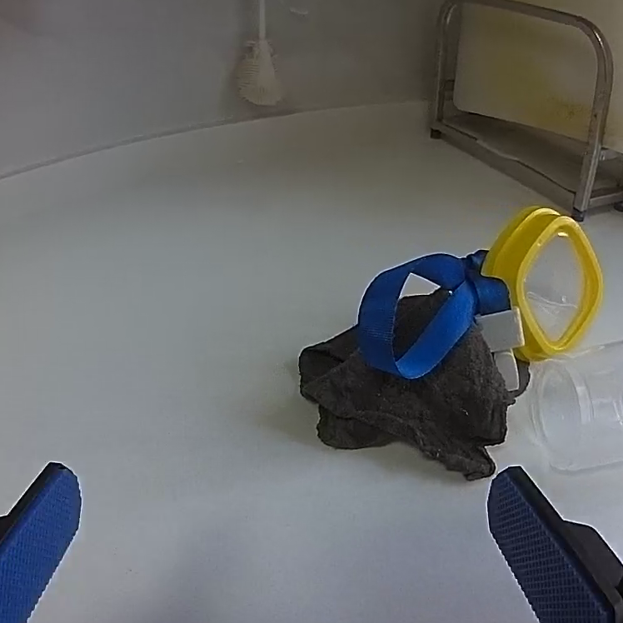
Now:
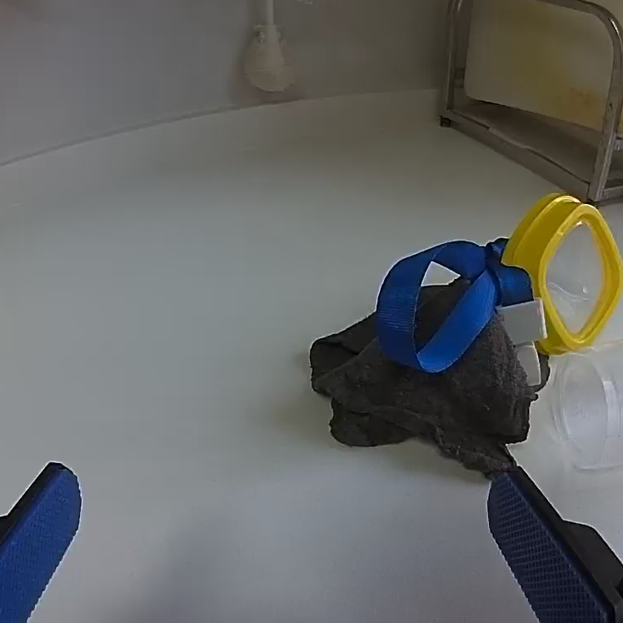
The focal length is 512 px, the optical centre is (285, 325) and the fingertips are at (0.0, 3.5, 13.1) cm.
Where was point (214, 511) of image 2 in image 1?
[207, 512]
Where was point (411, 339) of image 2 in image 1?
[390, 347]
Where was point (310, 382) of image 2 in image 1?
[298, 388]
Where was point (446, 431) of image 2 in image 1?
[426, 435]
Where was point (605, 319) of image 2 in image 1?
[585, 327]
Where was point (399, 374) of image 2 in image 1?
[382, 380]
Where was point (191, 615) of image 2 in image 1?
[187, 617]
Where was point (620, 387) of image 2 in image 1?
[594, 392]
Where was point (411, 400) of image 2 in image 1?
[394, 405]
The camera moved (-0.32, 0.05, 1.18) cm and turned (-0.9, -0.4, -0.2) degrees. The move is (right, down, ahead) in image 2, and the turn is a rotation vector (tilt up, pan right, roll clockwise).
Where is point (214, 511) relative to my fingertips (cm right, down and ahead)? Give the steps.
In image 1: (207, 512)
Lens distortion: small
With the camera's turn undone = (207, 512) rotated by (0.9, 0.4, 0.2) degrees = (210, 502)
Disparity in y = 502 - 511 = -9 px, too small to triangulate
Estimated depth ≈ 18.2 cm
Right of the camera ≈ -2.7 cm
Down from the camera ≈ 7.0 cm
From the fingertips = (right, down, depth) - fingertips = (-2.7, 7.0, 18.2) - (0.0, 3.5, 13.1) = (-2.7, 3.5, 5.1) cm
Between the fingers? no
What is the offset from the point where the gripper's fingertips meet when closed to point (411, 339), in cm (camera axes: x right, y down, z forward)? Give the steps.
In image 1: (390, 347)
Lens distortion: small
With the camera's turn undone = (390, 347) rotated by (0.9, 0.4, 0.2) degrees = (394, 339)
Disparity in x = 394 - 411 = -17 px
Pixels from centre = 394 - 285 = 109 px
Depth = (focal length * move right - pixels from centre * move ahead) / disparity = (512 * (-0.32) - 109 * 1.18) / (-17) = (-163.84 - 128.62) / (-17) = -292.46 / (-17) = 17.2 cm
Right of the camera = (x - centre x) * depth / focal length = (411 - 285) * 17.2 / 512 = 4.2 cm
Down from the camera = (y - centre y) * depth / focal length = (339 - 325) * 17.2 / 512 = 0.5 cm
From the fingertips = (right, down, depth) - fingertips = (4.2, 0.5, 17.2) - (0.0, 3.5, 13.1) = (4.2, -3.0, 4.1) cm
Between the fingers? no
